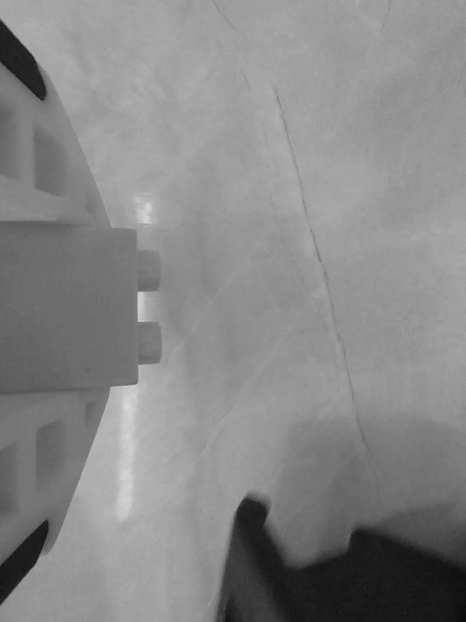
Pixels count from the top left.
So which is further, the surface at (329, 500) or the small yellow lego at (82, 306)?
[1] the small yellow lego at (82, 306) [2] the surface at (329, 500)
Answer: [2]
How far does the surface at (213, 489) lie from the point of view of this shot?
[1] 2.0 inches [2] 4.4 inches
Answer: [2]
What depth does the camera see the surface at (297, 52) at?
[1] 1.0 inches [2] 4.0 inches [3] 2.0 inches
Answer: [2]
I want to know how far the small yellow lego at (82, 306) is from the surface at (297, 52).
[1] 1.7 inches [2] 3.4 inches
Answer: [2]
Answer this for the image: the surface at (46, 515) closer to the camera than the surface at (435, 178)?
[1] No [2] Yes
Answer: [2]
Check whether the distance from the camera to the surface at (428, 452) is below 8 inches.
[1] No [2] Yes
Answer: [2]
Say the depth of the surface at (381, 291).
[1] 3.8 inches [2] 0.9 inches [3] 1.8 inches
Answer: [1]
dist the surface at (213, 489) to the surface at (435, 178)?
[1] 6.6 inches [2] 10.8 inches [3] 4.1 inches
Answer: [3]
